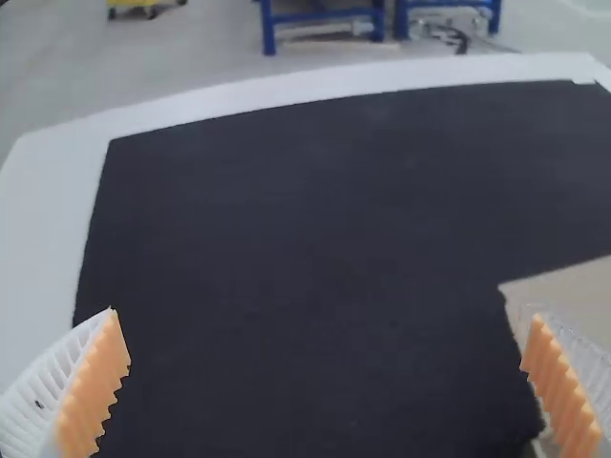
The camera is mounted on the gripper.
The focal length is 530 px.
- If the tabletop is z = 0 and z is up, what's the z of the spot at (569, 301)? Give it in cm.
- 12.8 cm
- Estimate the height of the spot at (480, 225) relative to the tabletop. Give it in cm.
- 0.0 cm
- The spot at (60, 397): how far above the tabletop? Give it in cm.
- 34.9 cm
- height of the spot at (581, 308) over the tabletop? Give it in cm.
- 12.4 cm
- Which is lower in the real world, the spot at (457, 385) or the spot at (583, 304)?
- the spot at (457, 385)
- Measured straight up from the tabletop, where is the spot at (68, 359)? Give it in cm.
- 34.6 cm
